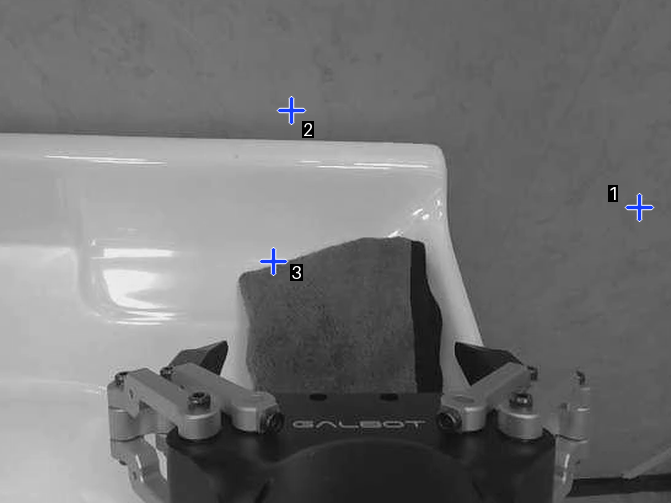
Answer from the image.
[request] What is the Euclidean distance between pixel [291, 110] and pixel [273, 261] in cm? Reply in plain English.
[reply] ~9 cm
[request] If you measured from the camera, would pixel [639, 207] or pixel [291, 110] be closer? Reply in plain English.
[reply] Pixel [291, 110] is in front.
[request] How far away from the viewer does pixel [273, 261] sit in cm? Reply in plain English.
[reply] About 28 cm from the camera.
